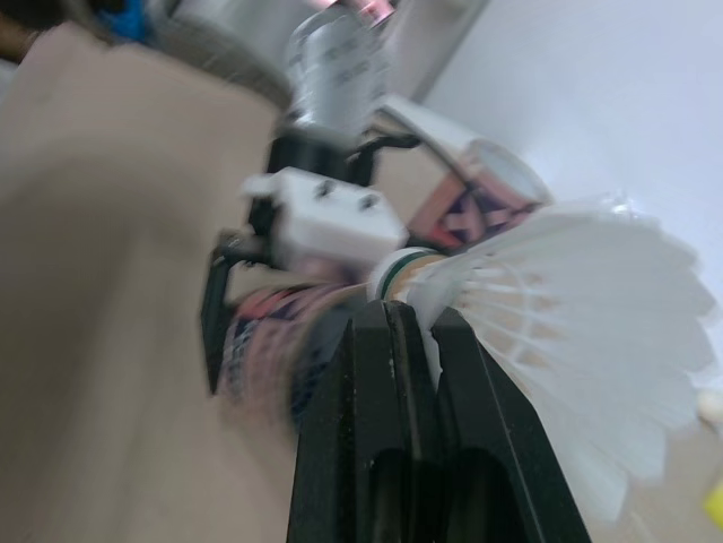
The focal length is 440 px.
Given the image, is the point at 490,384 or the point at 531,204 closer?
the point at 490,384

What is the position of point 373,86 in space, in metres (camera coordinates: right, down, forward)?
(0.005, -0.098, 0.232)

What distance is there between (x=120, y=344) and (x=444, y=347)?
230 millimetres

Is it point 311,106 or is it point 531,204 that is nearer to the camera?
point 311,106

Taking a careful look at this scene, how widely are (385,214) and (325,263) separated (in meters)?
0.03

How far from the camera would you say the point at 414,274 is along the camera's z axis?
0.345ft

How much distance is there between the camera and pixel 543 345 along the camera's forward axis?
0.12 m

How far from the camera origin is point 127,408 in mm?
224

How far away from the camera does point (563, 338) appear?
119 mm

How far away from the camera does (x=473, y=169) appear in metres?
0.30

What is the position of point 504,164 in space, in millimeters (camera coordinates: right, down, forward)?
(106, -81, 333)

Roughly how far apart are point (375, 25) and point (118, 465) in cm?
24.8

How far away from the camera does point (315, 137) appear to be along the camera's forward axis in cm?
22.1

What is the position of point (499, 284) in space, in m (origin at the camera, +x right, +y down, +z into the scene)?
(0.037, 0.003, 0.119)

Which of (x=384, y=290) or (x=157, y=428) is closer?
(x=384, y=290)

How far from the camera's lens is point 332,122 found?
8.85 inches

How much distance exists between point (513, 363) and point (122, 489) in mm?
187

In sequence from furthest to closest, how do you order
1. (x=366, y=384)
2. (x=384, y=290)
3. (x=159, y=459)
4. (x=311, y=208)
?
1. (x=159, y=459)
2. (x=311, y=208)
3. (x=384, y=290)
4. (x=366, y=384)

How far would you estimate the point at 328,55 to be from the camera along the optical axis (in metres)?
0.22

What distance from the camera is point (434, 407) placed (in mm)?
64

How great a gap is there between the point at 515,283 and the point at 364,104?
5.90 inches

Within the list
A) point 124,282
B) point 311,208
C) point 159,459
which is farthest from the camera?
point 124,282

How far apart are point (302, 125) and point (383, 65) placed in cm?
5.7
